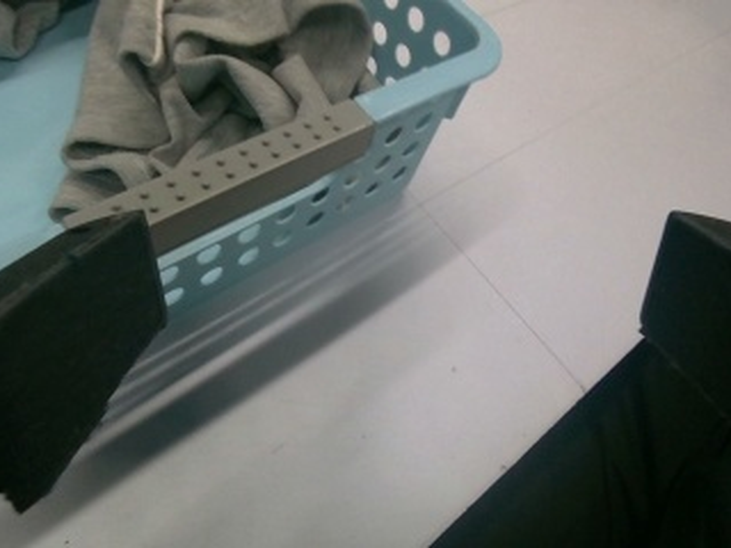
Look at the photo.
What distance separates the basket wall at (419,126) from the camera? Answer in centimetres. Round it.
18
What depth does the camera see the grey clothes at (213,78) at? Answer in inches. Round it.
8
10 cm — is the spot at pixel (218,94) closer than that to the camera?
No.
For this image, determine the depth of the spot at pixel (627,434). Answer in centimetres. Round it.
22
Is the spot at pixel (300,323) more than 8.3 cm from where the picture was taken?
Yes.
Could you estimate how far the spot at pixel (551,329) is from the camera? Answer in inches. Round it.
8
